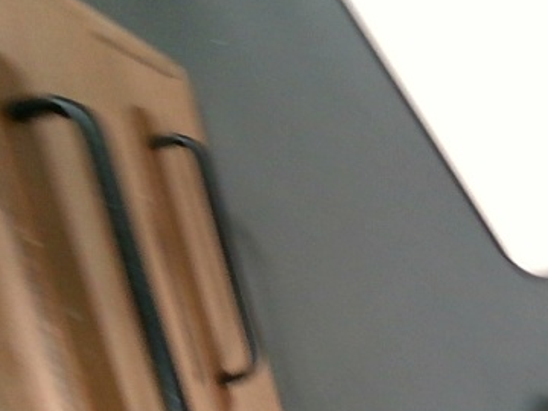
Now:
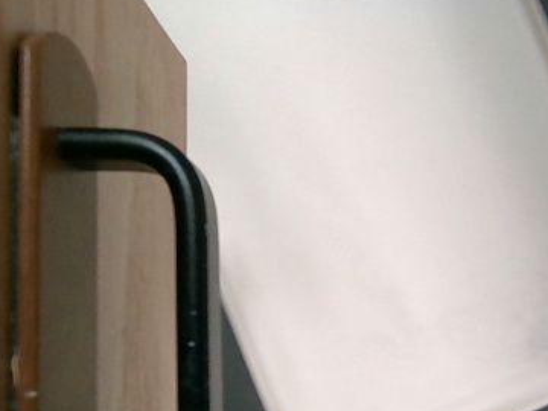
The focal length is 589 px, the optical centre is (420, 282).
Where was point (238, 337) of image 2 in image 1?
[450, 178]
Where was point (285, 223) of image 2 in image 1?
[469, 82]
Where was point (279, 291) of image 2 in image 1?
[474, 137]
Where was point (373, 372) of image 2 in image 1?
out of view
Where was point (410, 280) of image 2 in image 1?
out of view
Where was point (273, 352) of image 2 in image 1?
[478, 184]
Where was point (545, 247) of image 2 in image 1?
out of view
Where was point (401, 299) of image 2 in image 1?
out of view
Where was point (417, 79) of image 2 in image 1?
out of view
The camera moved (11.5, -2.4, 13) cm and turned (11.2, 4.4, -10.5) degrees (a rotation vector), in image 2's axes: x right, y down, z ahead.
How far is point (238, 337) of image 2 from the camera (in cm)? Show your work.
Same point in image 1: (450, 178)
Lens distortion: small
With the camera's turn undone = (450, 178) rotated by (-11.2, -4.4, 10.5) degrees = (412, 297)
Shift in x = 412 - 238 = 174 px
Pixels from centre = 412 - 420 = -8 px
Depth = (focal length * move right - pixels from centre * move ahead) / shift = (589 * 11.5 - (-8) * 13) / 174 = (6773.5 - (-104)) / 174 = 6877.5 / 174 = 39.5 cm
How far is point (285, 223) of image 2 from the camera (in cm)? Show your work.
Same point in image 1: (469, 82)
Lens distortion: small
With the camera's turn undone = (469, 82) rotated by (-11.2, -4.4, 10.5) degrees = (446, 211)
Shift in x = 446 - 285 = 161 px
Pixels from centre = 446 - 420 = 26 px
Depth = (focal length * move right - pixels from centre * move ahead) / shift = (589 * 11.5 - 26 * 13) / 161 = (6773.5 - 338) / 161 = 6435.5 / 161 = 40.0 cm
